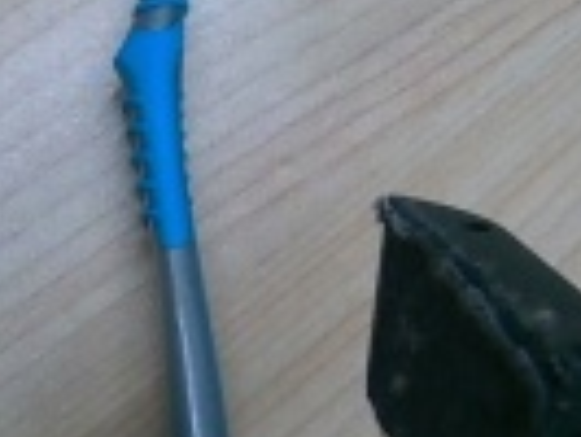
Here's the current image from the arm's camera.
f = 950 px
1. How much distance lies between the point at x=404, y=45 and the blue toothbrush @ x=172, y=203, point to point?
2.2 inches.
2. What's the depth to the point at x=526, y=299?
3.3 inches.
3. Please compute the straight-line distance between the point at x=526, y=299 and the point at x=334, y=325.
2.8 inches.
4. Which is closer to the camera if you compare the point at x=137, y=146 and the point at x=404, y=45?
The point at x=137, y=146.
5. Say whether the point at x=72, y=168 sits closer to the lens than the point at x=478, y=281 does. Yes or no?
No.
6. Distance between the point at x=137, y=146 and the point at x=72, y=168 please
0.5 inches.
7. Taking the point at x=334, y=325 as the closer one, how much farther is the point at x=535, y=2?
1.1 inches.
